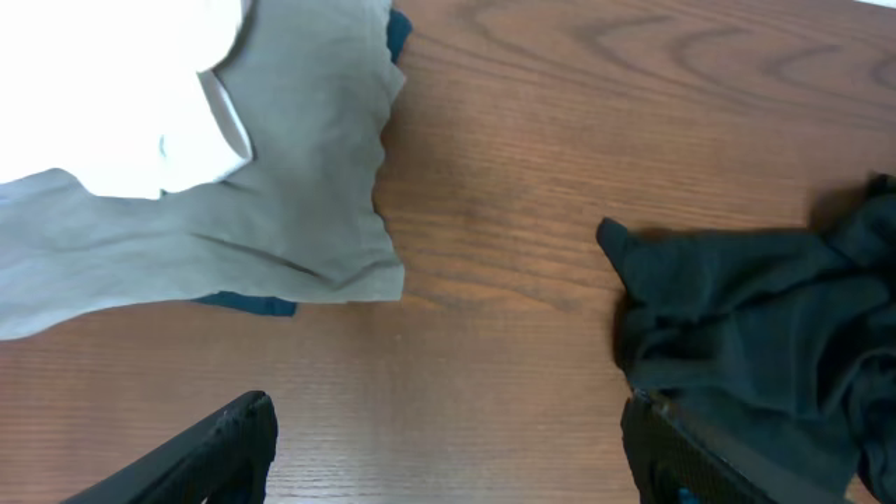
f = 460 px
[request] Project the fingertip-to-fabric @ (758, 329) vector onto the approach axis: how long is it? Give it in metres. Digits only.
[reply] 0.221
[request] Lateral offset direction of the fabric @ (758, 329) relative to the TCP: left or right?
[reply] right
